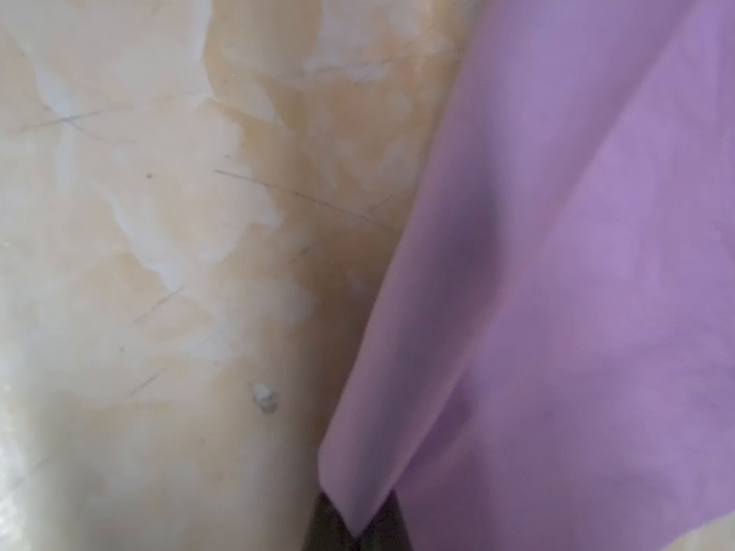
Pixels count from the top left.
The distance from the camera to the pants seen at (677, 259) is 16 centimetres.
The range from the camera to the spot at pixel (697, 93) is 15 centimetres.
The distance from the camera to the spot at pixel (617, 214) is 15 centimetres.
From the lens, the spot at pixel (372, 480) is about 9 centimetres away.
The spot at pixel (150, 479) has a depth from the camera of 10 centimetres.
Between the spot at pixel (678, 97) and the spot at pixel (390, 494), the greater distance from the camera belongs to the spot at pixel (678, 97).
Along the camera's viewing axis, the spot at pixel (54, 31) is 8 centimetres out.
